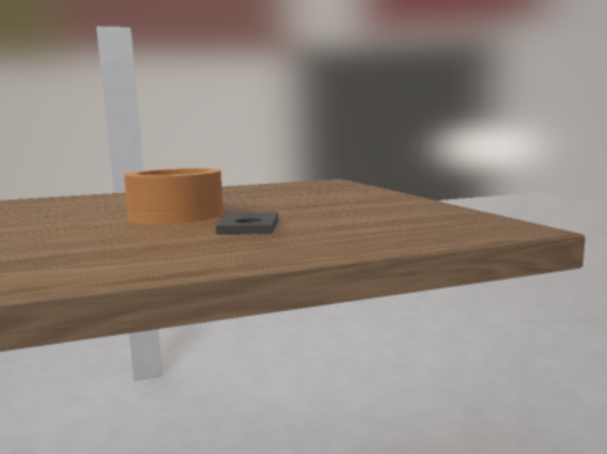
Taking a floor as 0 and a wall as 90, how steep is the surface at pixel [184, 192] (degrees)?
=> approximately 90°
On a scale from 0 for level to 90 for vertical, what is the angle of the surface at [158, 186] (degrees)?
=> approximately 90°
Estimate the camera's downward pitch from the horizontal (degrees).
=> approximately 11°
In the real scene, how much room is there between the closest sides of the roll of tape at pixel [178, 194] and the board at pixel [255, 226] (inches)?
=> approximately 1.1 in
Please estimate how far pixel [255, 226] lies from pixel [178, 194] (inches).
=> approximately 4.2 in
